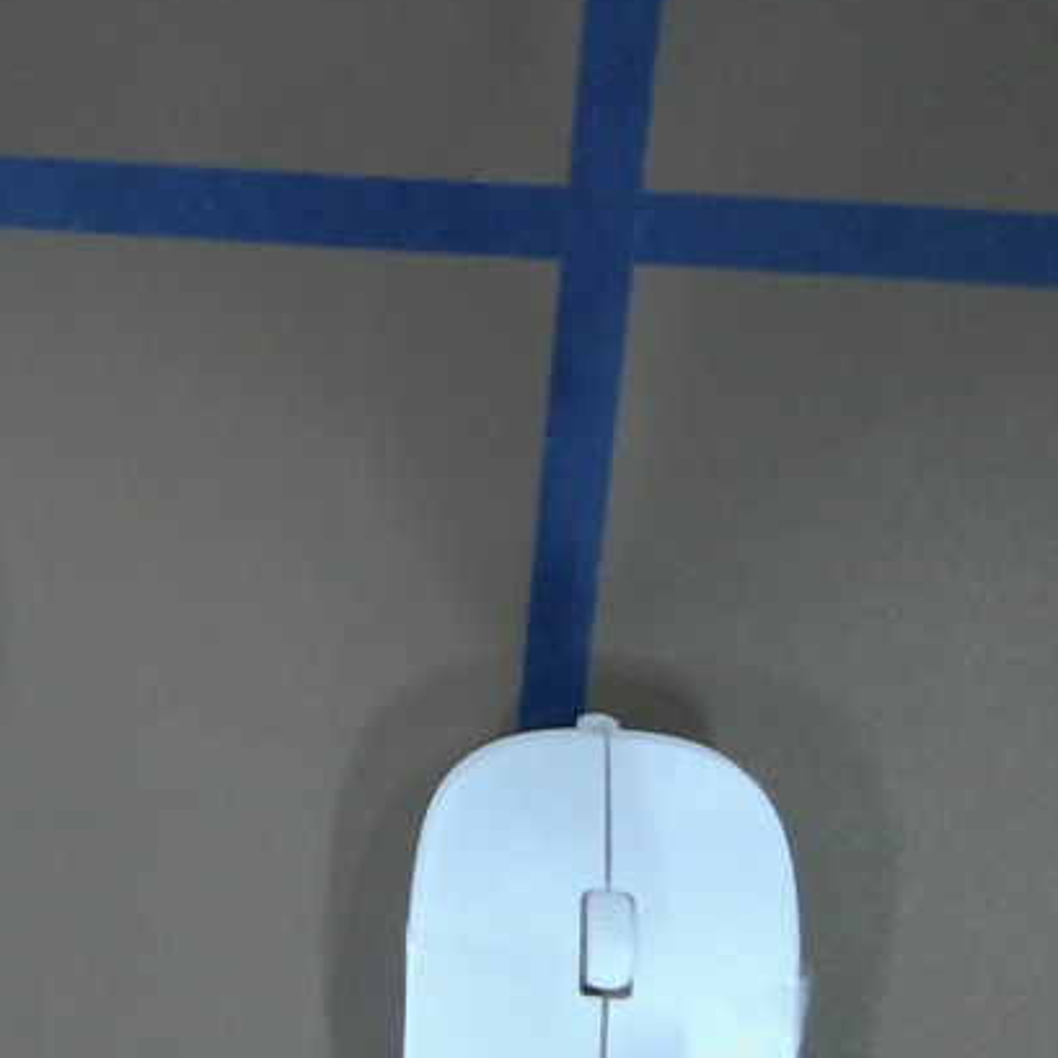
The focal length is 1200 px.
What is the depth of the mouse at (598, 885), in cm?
16.9
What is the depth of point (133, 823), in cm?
19.1
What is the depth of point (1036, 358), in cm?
16.6
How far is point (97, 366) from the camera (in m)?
0.172
